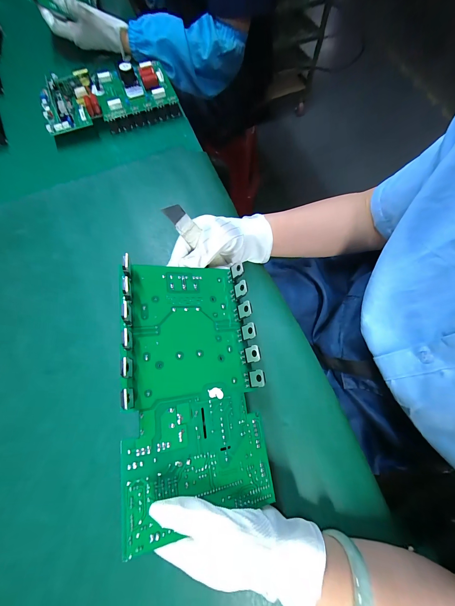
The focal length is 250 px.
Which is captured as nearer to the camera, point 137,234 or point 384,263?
point 384,263

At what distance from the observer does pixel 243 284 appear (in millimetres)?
259

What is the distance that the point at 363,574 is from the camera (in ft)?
0.656

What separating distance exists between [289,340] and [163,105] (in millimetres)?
461

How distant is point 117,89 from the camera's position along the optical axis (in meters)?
0.447

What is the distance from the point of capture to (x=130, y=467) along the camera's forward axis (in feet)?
0.629

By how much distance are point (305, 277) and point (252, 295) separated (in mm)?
145

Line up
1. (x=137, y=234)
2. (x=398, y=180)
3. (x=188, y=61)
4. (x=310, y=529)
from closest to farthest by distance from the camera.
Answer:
(x=310, y=529), (x=398, y=180), (x=137, y=234), (x=188, y=61)

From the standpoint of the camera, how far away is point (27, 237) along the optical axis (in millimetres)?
373

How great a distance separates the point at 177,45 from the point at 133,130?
190 millimetres

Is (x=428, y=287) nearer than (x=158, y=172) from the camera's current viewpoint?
Yes

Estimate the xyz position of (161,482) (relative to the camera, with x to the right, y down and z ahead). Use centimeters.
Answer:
(-5.2, 14.2, 19.5)

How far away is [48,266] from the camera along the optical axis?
0.358 metres

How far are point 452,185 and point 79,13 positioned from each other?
0.664 metres

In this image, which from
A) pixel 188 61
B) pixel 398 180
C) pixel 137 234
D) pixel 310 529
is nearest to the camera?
pixel 310 529

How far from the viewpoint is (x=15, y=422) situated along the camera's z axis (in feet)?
0.953

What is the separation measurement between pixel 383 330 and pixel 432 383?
0.241 ft

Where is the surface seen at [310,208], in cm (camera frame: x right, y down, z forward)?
(12.0, -13.7, 35.8)

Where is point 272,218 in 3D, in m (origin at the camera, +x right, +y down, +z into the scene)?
(0.060, -0.114, 0.333)

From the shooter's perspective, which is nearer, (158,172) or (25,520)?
(25,520)

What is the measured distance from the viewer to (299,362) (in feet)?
1.058

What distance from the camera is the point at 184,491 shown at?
0.198 m

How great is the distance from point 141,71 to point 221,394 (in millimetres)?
554
